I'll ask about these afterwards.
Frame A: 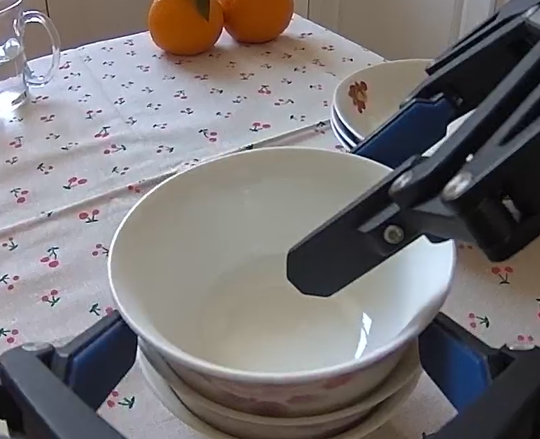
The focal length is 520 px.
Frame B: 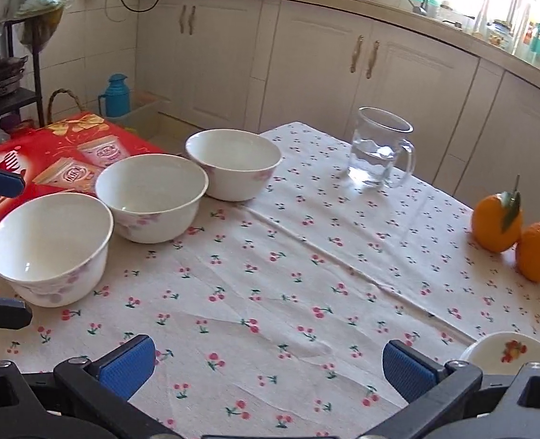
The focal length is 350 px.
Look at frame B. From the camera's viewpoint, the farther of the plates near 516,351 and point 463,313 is point 463,313.
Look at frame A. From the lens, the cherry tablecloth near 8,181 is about 13.6in away.
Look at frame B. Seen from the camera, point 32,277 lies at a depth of 10.2in.
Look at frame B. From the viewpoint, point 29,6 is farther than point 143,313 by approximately 20.2in.
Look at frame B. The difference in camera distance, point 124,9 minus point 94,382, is 53.9in.
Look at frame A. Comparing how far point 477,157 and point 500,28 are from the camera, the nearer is point 477,157.
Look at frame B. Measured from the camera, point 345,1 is 39.8in away.
